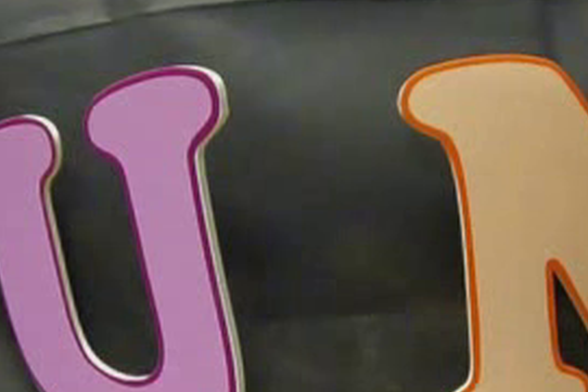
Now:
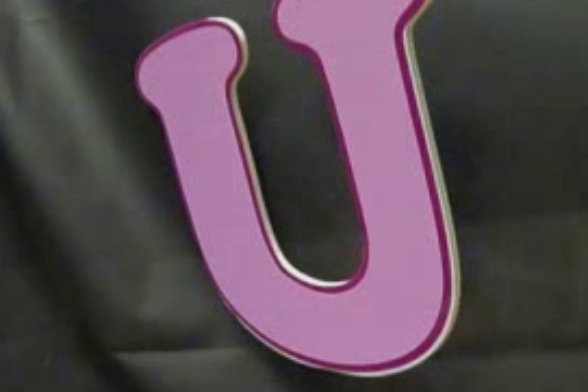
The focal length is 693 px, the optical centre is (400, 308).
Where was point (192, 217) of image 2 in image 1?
[7, 305]
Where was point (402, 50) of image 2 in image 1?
[193, 169]
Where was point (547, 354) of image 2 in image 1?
out of view
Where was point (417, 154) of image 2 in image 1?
[205, 265]
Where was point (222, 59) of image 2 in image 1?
[36, 158]
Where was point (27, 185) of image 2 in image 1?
out of view
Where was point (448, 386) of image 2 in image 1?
out of view
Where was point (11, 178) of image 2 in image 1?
out of view
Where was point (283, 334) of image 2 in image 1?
out of view
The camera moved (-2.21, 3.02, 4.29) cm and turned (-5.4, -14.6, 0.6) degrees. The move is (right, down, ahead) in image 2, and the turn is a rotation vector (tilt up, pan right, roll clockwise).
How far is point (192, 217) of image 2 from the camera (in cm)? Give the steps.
Match in image 1: (7, 305)
Lens distortion: too large to triangulate
Depth ≈ 53.4 cm
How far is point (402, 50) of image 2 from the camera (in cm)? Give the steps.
Match in image 1: (193, 169)
Lens distortion: too large to triangulate
Depth ≈ 34.7 cm
